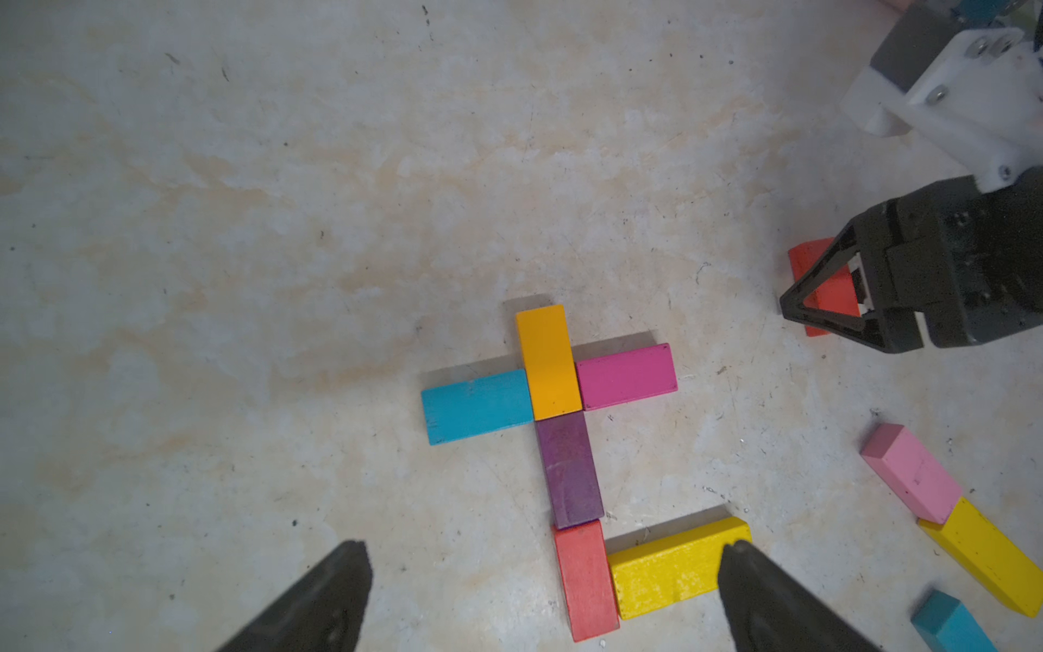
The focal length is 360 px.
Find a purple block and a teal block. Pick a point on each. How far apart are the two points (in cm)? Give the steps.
Purple block: at (566, 456), depth ≈ 20.9 cm
Teal block: at (479, 406), depth ≈ 20.5 cm
Difference across the image ≈ 5.6 cm
Depth difference = 20.9 - 20.5 = 0.4 cm
Distance = √(difference across the image² + depth difference²) = √(5.6² + 0.4²) = 5.6 cm
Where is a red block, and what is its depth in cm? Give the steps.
Pixel: (577, 541)
Edges: (563, 585), (610, 576)
Apparent size = √((610 - 563)² + (585 - 576)²) = 48 px
Actual size ≈ 2.7 cm
Distance from the camera = focal length × actual size / apparent size = 360 × 2.7 / 48 = 20.3 cm
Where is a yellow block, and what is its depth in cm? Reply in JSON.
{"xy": [664, 571], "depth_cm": 21.1}
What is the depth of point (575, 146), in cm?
24.1
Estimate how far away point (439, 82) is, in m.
0.232
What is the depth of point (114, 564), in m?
0.187
